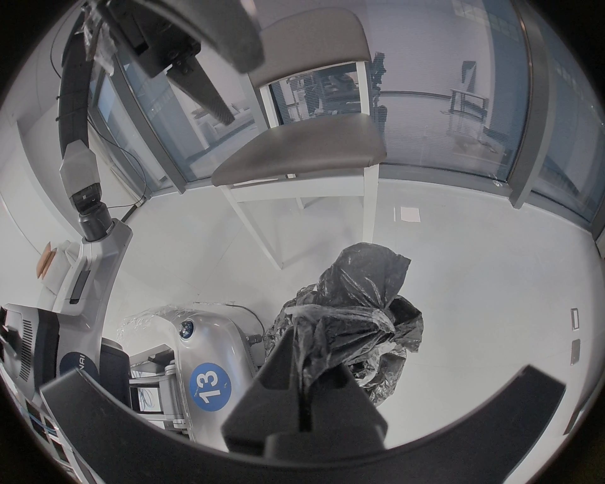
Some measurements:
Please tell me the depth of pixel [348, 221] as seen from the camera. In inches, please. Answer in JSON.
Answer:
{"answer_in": 28.6}
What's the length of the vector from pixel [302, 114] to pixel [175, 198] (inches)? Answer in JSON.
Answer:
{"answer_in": 65.1}
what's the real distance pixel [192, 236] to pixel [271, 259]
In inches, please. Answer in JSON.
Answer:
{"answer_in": 29.0}
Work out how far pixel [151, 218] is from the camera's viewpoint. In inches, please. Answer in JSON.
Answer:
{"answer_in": 57.1}
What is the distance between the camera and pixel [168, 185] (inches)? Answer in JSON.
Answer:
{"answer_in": 68.7}
